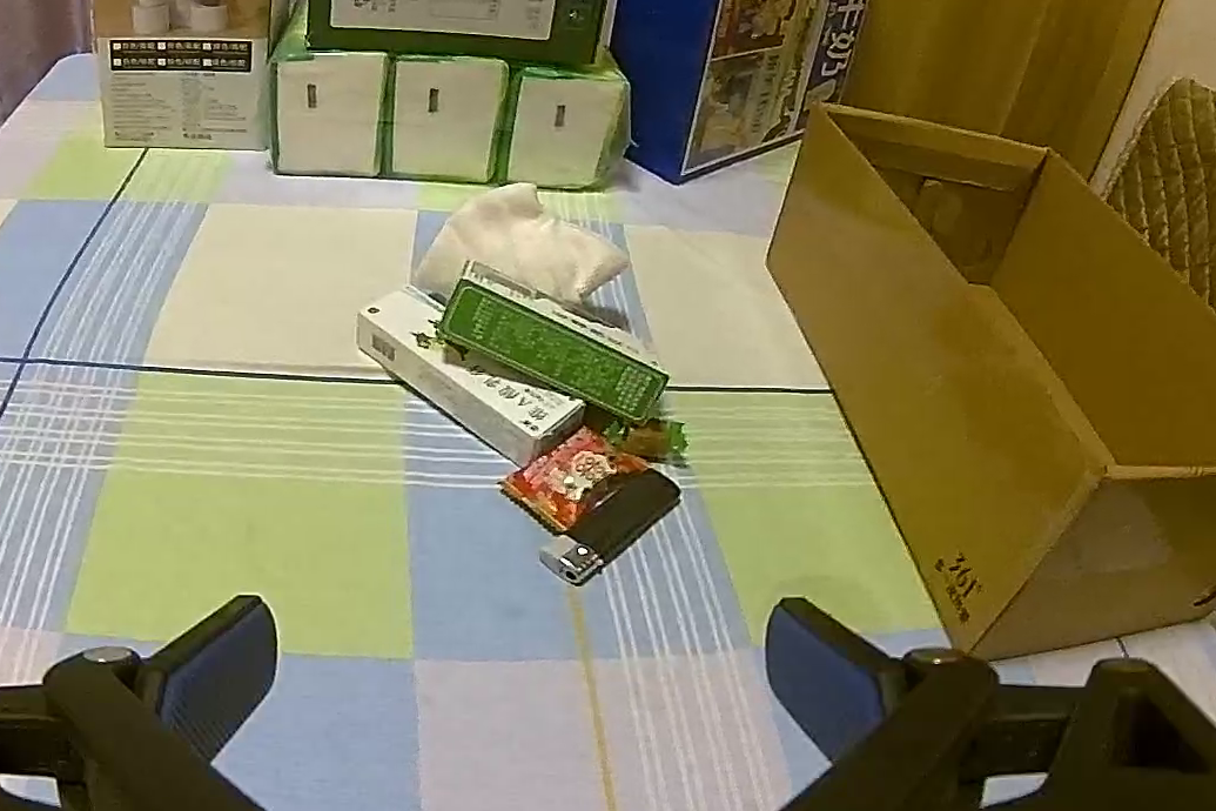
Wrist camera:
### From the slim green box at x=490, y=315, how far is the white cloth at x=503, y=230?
Approx. 0.078 m.

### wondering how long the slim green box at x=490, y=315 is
Approx. 0.114 m.

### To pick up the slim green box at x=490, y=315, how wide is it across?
Approx. 0.037 m.

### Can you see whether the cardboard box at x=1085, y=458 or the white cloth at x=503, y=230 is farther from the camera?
The white cloth.

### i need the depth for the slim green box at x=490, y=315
Approx. 0.422 m.

